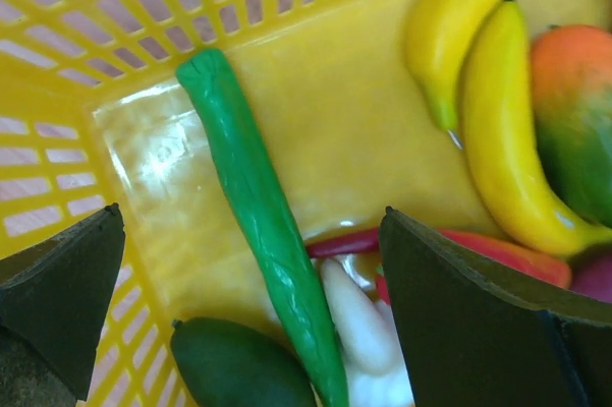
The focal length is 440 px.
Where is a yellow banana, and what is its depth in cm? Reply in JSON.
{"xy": [531, 213], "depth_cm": 24.8}
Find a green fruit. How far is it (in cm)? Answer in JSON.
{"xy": [239, 370], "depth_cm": 23.0}
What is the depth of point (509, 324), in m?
0.07
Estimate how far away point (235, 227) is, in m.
0.28
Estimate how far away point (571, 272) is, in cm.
26.2
